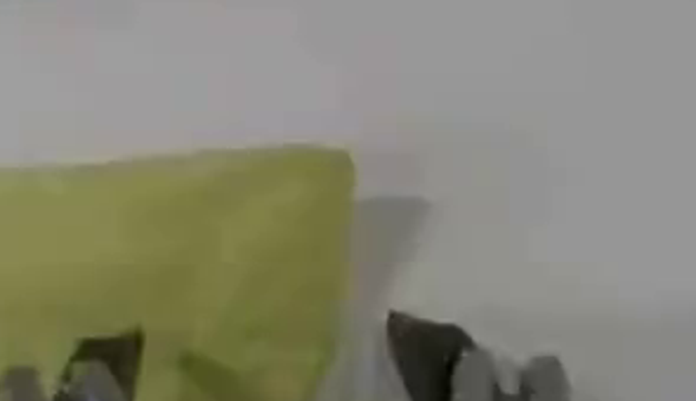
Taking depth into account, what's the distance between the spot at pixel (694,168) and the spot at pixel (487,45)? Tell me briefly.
About 10.3 cm apart.

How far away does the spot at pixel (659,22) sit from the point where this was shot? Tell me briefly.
Maybe 30.6 cm.

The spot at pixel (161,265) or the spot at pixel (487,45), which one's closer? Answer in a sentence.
The spot at pixel (161,265) is the nearer one.

